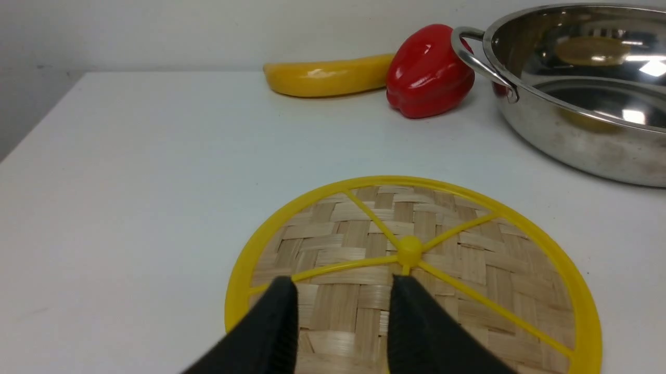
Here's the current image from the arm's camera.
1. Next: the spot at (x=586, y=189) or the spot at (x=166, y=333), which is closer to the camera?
spot at (x=166, y=333)
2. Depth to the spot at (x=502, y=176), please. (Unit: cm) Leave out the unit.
39.7
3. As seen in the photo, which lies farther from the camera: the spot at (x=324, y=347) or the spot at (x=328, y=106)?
spot at (x=328, y=106)
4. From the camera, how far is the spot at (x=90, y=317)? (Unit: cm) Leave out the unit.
28.4
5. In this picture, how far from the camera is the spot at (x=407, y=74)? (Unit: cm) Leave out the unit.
45.1
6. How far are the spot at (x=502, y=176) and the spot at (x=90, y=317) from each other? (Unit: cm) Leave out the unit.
32.2
